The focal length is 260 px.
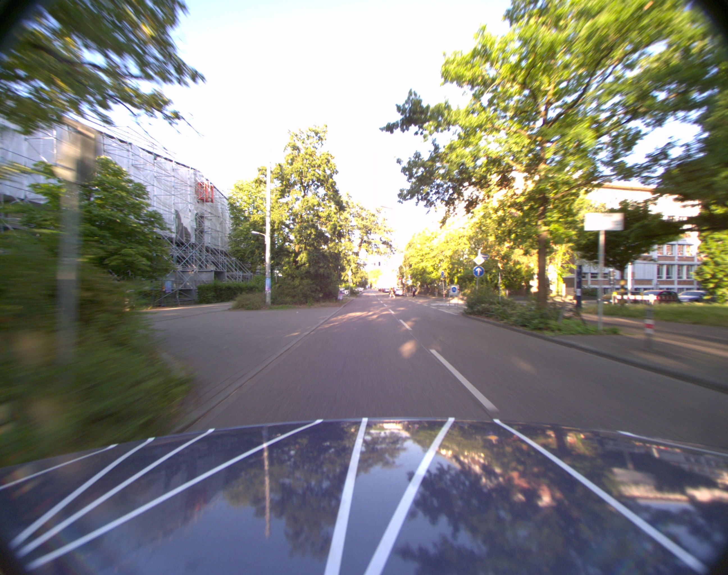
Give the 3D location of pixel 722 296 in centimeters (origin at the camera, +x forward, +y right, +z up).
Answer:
(1512, 2113, -35)

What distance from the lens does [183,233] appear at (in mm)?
28609

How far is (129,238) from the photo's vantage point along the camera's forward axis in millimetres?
17134

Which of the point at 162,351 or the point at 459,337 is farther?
the point at 459,337

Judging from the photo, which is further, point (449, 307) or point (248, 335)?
point (449, 307)

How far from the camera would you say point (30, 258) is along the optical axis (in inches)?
166

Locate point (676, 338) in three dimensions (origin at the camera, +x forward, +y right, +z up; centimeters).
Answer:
(726, 883, -137)

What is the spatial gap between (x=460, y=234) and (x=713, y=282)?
62.3ft

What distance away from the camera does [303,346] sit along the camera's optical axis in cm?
742

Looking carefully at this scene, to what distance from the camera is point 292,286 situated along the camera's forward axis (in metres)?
19.7

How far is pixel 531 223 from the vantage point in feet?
33.2

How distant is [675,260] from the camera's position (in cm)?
4197

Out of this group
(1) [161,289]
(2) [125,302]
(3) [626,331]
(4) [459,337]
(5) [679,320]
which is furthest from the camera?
(1) [161,289]

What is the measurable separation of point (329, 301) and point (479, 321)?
13.6 m

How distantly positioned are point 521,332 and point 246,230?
3699 centimetres

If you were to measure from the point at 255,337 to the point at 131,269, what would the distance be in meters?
14.2

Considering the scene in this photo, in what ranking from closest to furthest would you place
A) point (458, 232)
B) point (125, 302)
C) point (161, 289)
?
1. point (125, 302)
2. point (161, 289)
3. point (458, 232)

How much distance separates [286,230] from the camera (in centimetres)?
1969

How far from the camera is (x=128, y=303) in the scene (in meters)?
5.54

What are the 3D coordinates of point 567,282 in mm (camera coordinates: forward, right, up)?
(35595, 28179, 1032)

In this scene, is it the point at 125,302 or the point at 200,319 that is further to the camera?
the point at 200,319

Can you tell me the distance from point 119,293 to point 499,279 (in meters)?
31.2

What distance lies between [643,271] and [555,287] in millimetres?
21906
